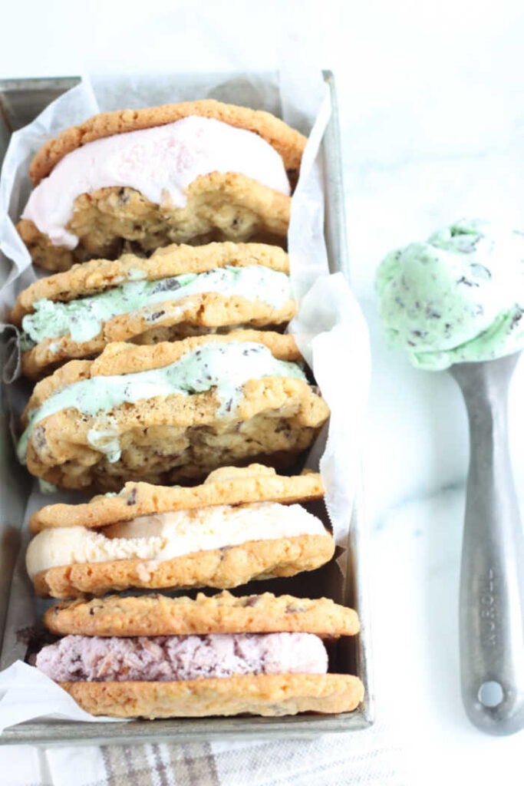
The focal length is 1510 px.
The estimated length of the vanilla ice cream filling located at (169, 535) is 8 cm.
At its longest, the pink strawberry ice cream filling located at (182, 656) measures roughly 8 cm.
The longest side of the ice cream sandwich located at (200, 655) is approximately 8 cm.
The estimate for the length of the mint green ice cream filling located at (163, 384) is 8 cm.
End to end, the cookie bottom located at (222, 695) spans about 7 cm.
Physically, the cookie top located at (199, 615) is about 8 cm in length.
